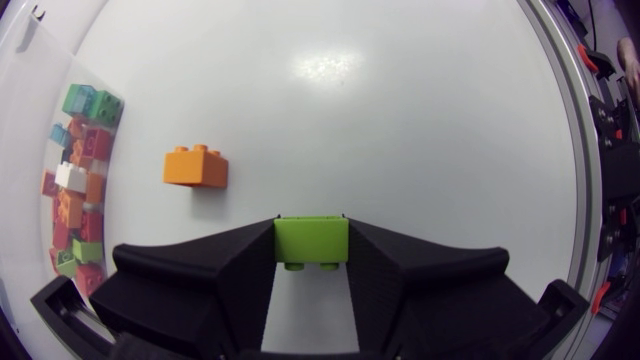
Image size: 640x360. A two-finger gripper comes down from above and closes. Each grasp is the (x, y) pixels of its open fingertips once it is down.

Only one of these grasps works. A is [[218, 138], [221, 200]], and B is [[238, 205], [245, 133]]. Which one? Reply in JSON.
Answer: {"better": "A", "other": "slips"}

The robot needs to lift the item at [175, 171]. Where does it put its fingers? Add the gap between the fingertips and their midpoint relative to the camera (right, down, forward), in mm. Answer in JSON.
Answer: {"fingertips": [[202, 203], [206, 136]], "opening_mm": 46, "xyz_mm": [-72, 4, 142]}

